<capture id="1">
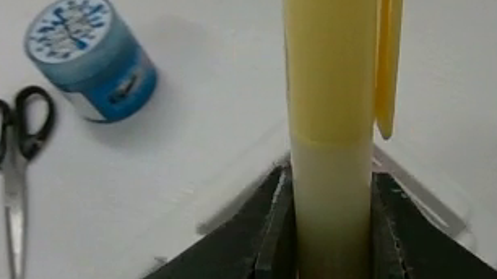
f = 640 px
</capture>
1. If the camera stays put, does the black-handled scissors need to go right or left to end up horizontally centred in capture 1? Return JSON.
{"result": "right"}
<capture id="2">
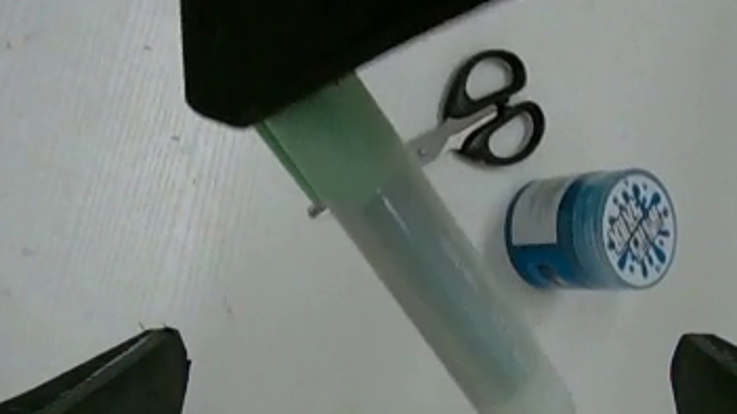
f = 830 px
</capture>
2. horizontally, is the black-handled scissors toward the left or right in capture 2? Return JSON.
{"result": "right"}
